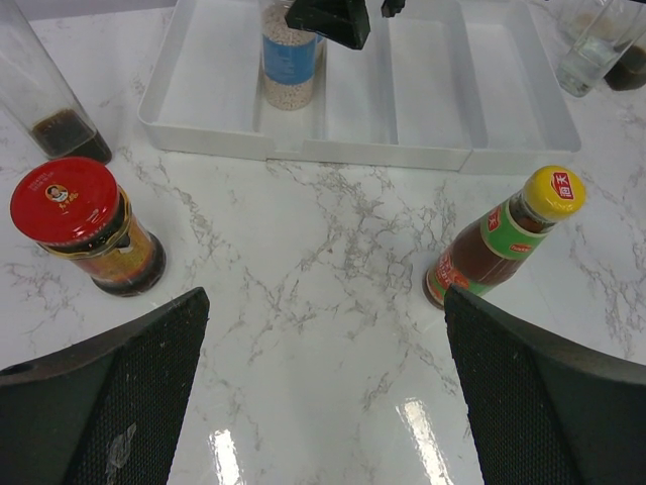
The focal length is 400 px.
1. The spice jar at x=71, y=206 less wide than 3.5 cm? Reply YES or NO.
NO
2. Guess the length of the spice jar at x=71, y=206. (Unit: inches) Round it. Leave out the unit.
5
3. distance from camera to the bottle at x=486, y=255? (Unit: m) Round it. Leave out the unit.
0.29
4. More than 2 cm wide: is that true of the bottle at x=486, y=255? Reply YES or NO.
YES
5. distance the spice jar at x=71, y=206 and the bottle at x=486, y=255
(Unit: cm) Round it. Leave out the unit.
29
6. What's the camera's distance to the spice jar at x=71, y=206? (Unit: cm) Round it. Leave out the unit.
26
